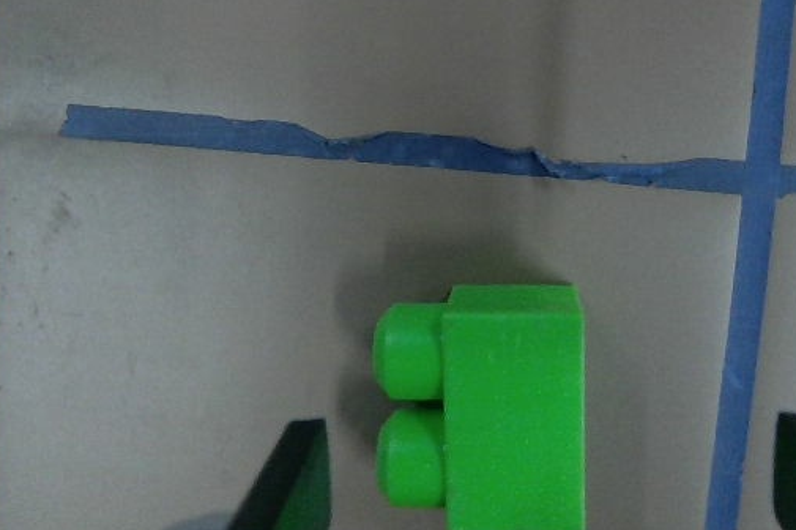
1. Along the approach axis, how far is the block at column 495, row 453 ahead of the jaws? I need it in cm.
Approximately 3.1 centimeters
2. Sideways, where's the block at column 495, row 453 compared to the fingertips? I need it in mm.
Left: 11 millimeters
